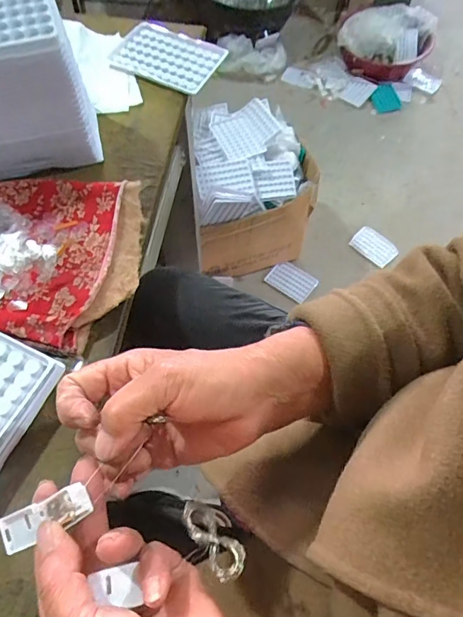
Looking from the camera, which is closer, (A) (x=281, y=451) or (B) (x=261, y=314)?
(A) (x=281, y=451)

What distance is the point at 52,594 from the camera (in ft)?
0.621

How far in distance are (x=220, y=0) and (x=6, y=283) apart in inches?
59.62

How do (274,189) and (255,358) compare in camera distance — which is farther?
(274,189)

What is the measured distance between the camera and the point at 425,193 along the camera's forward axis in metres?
1.364

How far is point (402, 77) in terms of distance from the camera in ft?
5.135

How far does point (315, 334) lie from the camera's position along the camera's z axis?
0.883 feet

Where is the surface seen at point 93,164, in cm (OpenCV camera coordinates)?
(-14.7, -15.3, 44.4)

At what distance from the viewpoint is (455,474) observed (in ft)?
0.581

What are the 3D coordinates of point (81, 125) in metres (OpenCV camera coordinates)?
(-0.143, -0.174, 0.399)

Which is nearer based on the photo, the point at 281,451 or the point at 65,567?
the point at 65,567

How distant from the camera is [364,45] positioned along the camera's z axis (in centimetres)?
142.4

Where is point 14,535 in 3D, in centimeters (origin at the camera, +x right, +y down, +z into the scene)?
(-11.7, 12.3, 22.6)

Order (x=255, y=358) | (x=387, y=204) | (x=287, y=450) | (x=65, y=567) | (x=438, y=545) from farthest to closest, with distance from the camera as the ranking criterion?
(x=387, y=204) → (x=287, y=450) → (x=255, y=358) → (x=65, y=567) → (x=438, y=545)

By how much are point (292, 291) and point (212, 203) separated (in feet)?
1.324

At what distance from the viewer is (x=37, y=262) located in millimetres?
377

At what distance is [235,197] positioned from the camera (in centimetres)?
87.0

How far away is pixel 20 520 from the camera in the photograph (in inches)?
8.91

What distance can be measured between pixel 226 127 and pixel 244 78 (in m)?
0.709

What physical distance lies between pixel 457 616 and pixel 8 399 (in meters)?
0.300

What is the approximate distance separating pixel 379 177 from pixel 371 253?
12.58 inches

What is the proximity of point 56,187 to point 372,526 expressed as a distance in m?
0.382

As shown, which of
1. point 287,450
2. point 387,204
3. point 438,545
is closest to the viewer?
point 438,545
